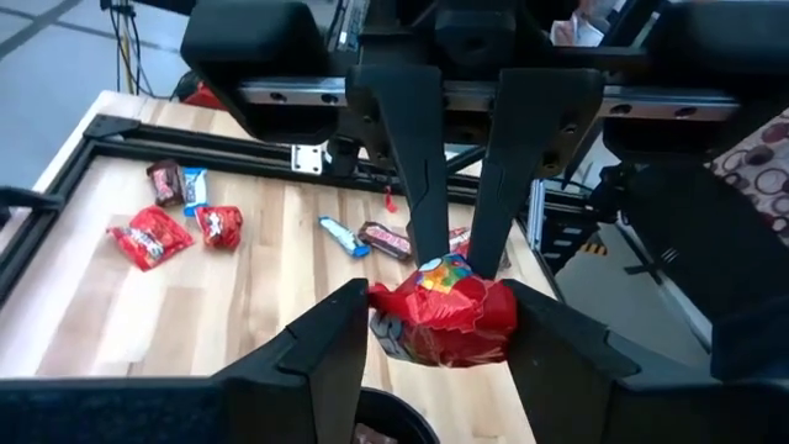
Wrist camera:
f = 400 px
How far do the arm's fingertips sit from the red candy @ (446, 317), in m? About 0.014 m straight-line.
